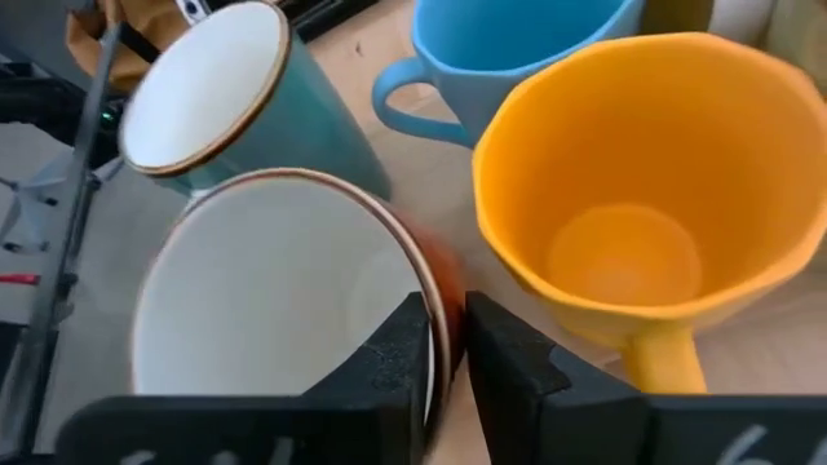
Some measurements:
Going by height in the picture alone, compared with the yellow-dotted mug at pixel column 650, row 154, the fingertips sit lower.
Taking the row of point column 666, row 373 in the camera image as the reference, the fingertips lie above it.
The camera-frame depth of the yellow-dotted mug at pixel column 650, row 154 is 16 centimeters.
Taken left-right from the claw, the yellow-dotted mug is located 8 centimeters to the right.
